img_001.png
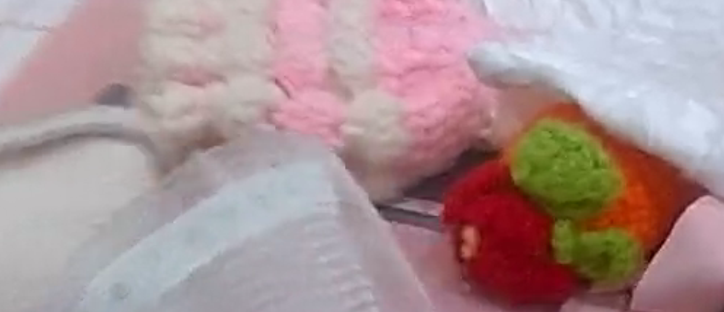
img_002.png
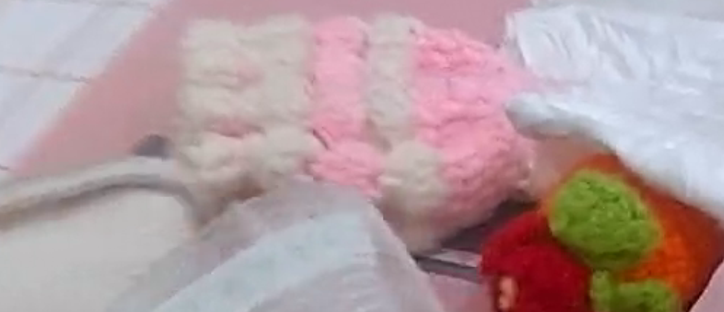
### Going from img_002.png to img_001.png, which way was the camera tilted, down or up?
down

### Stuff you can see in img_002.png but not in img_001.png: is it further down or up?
up

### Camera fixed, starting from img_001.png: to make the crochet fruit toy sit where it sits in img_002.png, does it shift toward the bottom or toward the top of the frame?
toward the bottom

